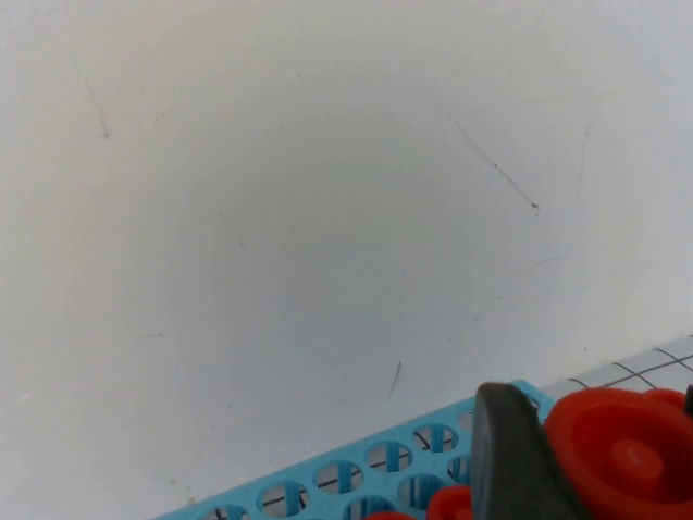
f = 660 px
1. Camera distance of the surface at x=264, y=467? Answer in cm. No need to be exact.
42 cm
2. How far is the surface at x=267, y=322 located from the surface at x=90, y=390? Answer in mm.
100 mm
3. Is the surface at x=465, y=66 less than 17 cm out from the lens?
no
